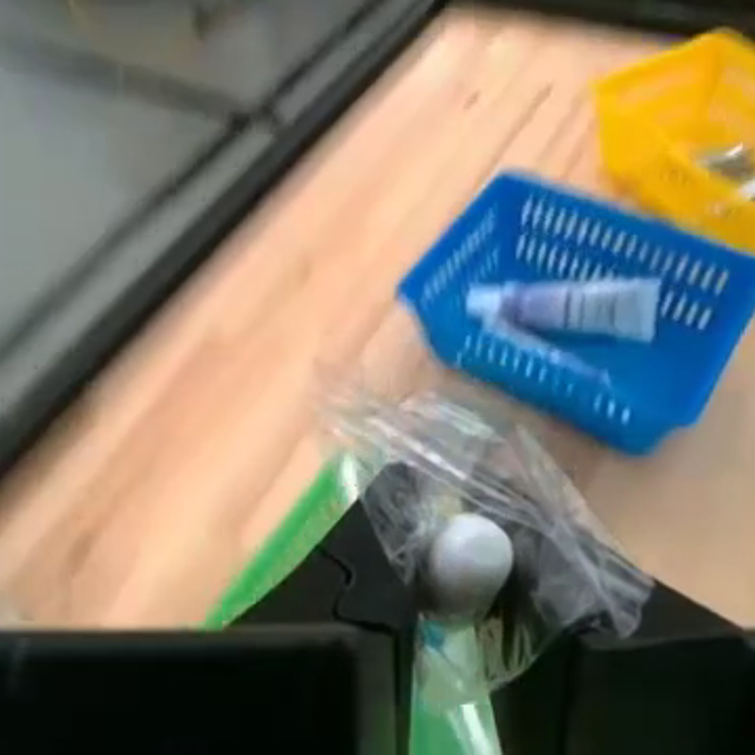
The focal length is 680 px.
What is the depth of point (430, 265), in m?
0.355
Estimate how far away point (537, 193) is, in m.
0.378
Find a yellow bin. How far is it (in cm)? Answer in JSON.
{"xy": [716, 95], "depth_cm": 46.5}
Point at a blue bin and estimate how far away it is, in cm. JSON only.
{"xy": [533, 231], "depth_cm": 39.8}
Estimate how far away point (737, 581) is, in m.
0.297
